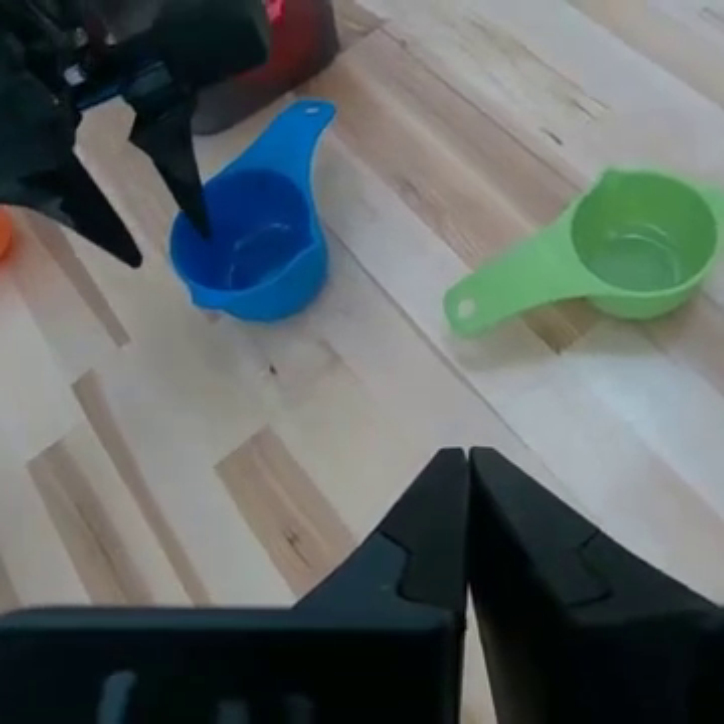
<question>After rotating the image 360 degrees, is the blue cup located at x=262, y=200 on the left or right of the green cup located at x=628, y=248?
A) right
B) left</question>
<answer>B) left</answer>
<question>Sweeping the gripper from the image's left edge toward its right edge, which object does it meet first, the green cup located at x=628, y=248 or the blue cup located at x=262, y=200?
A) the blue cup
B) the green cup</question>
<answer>A) the blue cup</answer>
